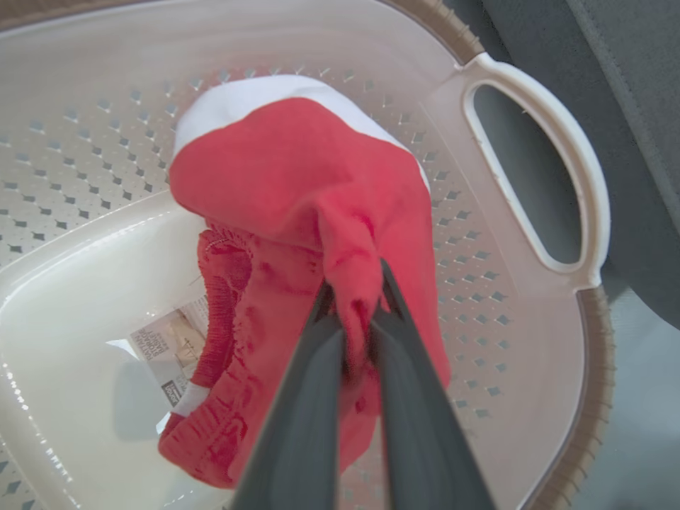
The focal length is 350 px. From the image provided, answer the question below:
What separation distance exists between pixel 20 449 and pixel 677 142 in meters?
0.438

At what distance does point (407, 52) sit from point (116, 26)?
116mm

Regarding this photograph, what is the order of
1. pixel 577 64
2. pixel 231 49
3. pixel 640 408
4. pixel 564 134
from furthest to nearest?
pixel 640 408 > pixel 577 64 > pixel 231 49 > pixel 564 134

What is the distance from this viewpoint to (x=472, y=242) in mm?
185

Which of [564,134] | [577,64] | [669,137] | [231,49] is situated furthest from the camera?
[577,64]

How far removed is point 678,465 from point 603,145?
1.332 feet

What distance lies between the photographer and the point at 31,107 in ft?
0.442

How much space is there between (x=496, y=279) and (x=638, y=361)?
33.6 centimetres

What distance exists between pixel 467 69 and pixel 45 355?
0.280 metres

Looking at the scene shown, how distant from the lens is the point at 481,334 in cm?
19.1

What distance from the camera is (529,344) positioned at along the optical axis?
16.5 centimetres

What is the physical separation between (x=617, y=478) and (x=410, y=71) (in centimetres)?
44.9

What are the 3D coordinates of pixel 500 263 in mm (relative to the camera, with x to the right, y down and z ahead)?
(84, 4, 175)

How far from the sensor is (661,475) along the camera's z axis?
35.4 centimetres

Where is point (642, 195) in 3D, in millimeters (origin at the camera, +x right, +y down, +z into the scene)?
(230, -45, 240)

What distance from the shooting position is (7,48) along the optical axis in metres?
0.111

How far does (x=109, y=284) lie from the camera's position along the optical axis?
230mm

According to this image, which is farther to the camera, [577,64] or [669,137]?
[577,64]

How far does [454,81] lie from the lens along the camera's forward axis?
0.151m

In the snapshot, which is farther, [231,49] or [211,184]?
[231,49]

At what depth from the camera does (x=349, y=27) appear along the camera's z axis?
0.508ft

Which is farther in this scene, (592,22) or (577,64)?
(577,64)

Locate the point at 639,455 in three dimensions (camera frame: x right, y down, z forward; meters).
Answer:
(0.330, 0.223, 0.349)
